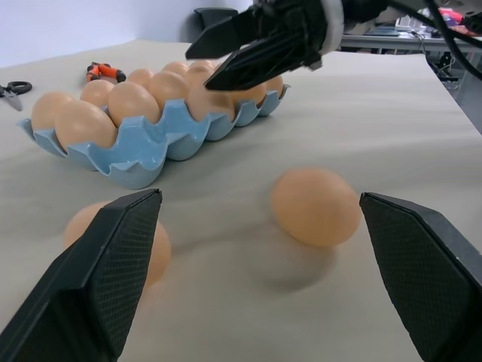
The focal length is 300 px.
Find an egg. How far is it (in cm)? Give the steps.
Location: (129, 99)
Edge pixels: (108, 105), (155, 101)
Size in the image = √((155 − 108)² + (105 − 101)²) = 47 px
Real size ≈ 3.8 cm
Depth = focal length × real size / size in the image = 300 × 3.8 / 47 = 24.3 cm
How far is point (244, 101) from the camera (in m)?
0.278
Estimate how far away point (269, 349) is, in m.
0.113
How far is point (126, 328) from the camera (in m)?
0.073
